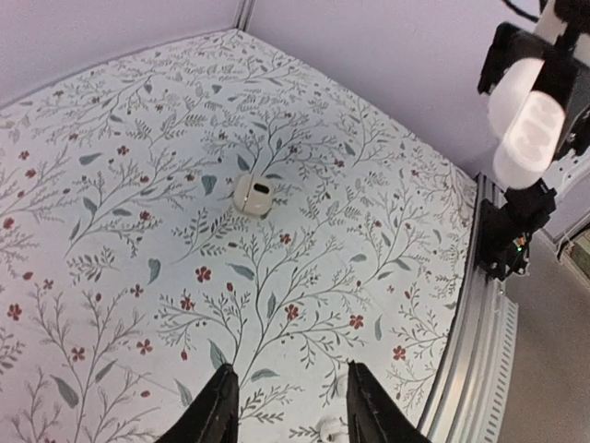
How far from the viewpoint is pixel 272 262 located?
13.20 inches

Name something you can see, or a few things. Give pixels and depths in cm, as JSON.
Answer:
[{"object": "edge rail", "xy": [479, 305], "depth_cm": 39.8}]

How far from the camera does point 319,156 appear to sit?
47.5 centimetres

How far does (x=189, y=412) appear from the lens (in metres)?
0.06

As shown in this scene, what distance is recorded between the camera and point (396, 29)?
0.58m

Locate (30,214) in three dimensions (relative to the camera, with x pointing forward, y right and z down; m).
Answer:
(0.263, -0.287, -0.003)

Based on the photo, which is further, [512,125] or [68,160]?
[68,160]

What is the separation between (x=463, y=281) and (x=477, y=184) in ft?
1.02

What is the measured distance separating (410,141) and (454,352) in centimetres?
43.1

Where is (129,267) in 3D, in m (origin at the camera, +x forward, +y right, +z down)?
(0.277, -0.159, 0.049)

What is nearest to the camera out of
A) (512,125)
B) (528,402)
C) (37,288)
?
(512,125)

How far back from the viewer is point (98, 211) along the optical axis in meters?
0.30

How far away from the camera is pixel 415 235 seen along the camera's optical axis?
1.435 ft

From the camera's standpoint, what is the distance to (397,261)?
0.40 metres

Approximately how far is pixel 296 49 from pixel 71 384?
2.652 feet

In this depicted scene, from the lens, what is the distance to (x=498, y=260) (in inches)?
17.79

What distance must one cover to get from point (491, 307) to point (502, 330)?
4.1cm

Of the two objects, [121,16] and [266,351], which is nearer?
[266,351]
